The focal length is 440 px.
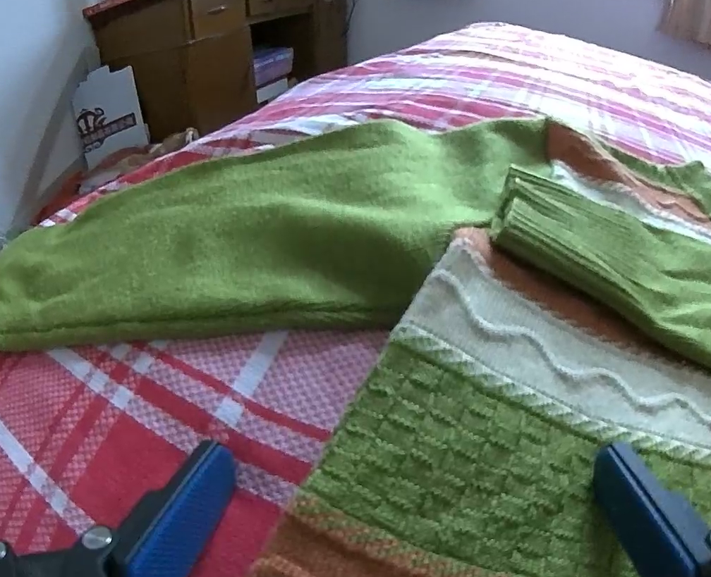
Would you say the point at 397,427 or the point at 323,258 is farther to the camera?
the point at 323,258

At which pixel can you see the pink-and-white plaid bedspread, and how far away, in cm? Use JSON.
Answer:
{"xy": [92, 399], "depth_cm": 11.7}

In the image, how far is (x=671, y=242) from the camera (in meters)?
0.17

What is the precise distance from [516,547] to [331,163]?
177mm

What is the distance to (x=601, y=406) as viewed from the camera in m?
0.10

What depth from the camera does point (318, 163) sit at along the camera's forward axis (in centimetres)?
20.6

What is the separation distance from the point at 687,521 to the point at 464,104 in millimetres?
319

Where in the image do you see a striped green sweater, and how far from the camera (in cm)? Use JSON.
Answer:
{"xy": [494, 477], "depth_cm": 9.0}

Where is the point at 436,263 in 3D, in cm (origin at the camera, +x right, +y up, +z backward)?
(2.6, 0.8, -13.5)

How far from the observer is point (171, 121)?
51.94 inches

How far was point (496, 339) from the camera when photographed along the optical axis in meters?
0.11

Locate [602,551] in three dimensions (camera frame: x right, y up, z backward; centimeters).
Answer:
(5.5, -6.0, -7.4)

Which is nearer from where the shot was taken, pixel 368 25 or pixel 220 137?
pixel 220 137

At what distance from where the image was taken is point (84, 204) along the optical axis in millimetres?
241

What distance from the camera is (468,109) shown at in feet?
0.98

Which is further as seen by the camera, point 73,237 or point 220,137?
point 220,137

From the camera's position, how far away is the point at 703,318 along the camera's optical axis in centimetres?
12.5

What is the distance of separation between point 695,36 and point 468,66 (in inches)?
62.41

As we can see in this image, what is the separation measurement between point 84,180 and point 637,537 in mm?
1650
